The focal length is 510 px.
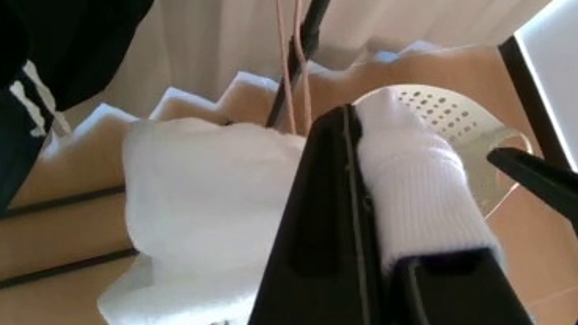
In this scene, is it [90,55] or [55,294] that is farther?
[55,294]

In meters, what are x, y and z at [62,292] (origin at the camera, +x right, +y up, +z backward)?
(-0.545, -0.314, -1.286)

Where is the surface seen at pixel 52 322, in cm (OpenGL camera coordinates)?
(-55.7, -37.9, -126.5)

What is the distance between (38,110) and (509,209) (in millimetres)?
1409

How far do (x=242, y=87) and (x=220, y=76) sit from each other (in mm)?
198

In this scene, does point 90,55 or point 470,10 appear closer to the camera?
point 90,55

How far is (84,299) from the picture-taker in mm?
1291

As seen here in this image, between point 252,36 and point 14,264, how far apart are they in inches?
31.66

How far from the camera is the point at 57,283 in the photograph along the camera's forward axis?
50.81 inches

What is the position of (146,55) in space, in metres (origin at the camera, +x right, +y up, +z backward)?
(-0.328, 0.249, -1.212)

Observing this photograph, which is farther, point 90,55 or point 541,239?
point 541,239

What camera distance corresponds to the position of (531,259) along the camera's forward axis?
153.9cm

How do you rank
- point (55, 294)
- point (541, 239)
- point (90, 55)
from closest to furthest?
point (90, 55) < point (55, 294) < point (541, 239)

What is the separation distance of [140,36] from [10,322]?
73.5 centimetres

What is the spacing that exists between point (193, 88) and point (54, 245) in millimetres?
532

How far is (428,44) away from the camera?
159.7cm

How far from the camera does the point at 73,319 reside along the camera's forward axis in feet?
4.175

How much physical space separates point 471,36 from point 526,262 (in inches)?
28.72

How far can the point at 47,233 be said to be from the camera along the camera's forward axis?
1.321 metres

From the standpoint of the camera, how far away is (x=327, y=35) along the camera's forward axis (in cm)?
137.2

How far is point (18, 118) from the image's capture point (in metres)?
0.552

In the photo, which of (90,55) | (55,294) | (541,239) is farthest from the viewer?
(541,239)

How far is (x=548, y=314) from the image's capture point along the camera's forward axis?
1.495 m
